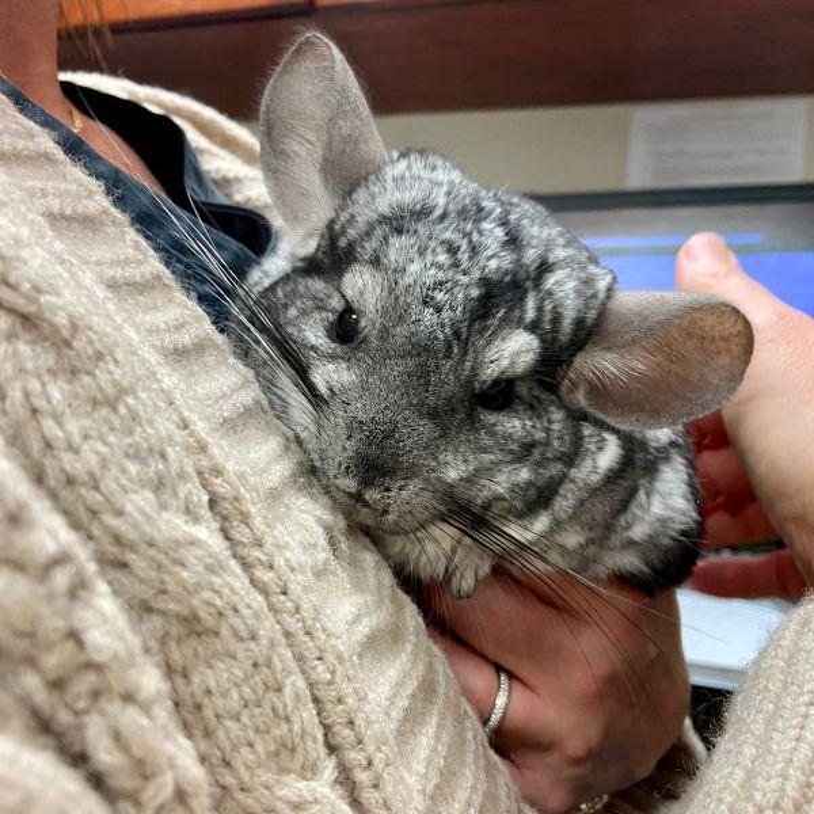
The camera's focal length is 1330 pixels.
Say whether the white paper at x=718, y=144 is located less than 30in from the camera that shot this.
No.
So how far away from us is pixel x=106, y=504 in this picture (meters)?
Roughly 0.605m.
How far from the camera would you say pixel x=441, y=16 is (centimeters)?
Roughly 130.5cm.
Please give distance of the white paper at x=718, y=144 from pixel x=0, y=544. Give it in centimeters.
Roughly 126.0cm.
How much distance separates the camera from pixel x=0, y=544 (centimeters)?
Roughly 55.5cm.
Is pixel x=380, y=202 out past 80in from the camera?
No.
